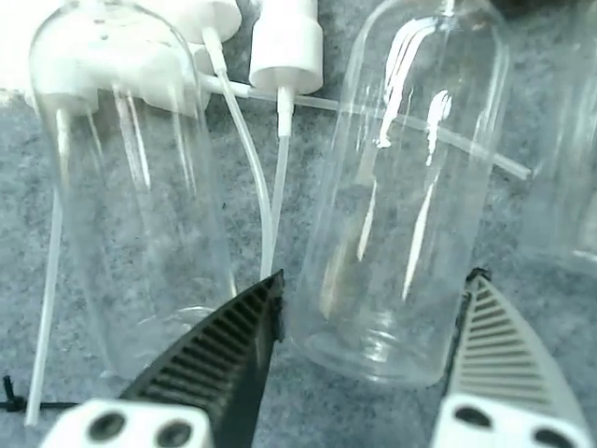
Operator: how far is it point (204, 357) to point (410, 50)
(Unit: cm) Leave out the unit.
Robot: 11.0
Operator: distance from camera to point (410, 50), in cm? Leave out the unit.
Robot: 13.5
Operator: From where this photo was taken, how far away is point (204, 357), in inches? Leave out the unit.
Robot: 3.8
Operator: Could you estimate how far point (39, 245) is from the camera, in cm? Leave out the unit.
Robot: 16.5
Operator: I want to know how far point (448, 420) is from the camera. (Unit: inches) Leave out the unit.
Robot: 2.9
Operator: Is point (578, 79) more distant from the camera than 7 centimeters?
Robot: yes
